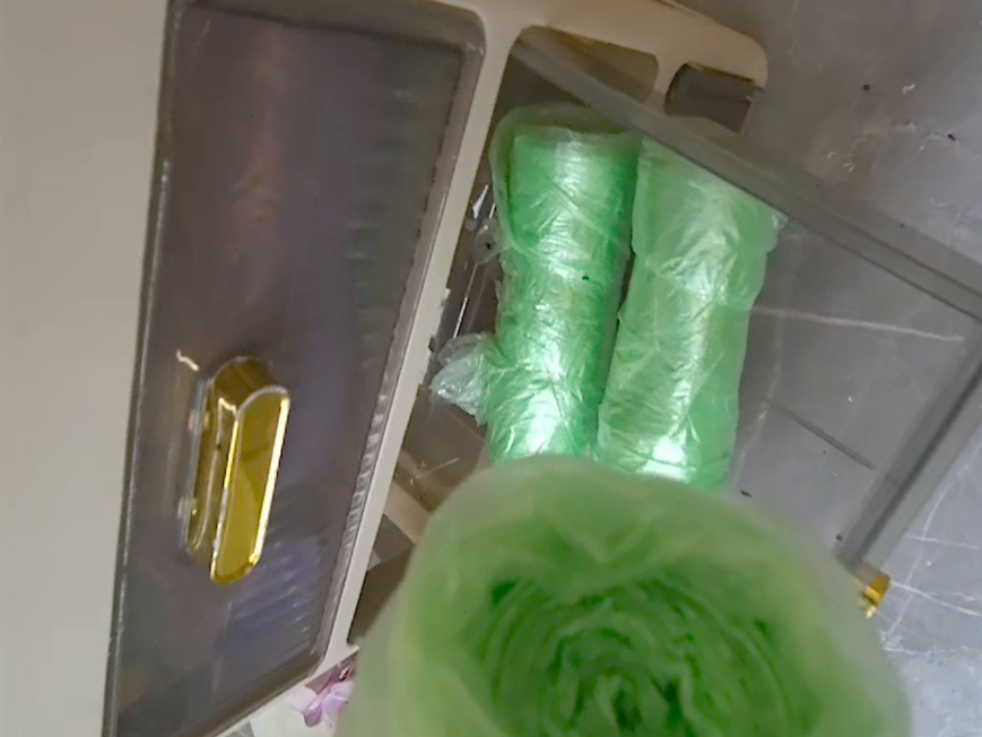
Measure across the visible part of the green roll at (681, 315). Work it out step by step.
Actual size: about 3.3 cm
Edges: (624, 304), (748, 329)
Size in the image = sqrt((748 - 624)^2 + (329 - 304)^2) = 126 px
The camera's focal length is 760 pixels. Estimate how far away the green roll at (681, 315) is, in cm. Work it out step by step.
Depth = focal length * actual size / size in the image = 760 * 3.3 / 126 = 19.9 cm
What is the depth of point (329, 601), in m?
0.23
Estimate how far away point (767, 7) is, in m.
0.29
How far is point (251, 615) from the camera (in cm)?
20.3
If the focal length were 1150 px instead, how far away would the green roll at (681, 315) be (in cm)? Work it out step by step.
Depth = focal length * actual size / size in the image = 1150 * 3.3 / 126 = 30.1 cm
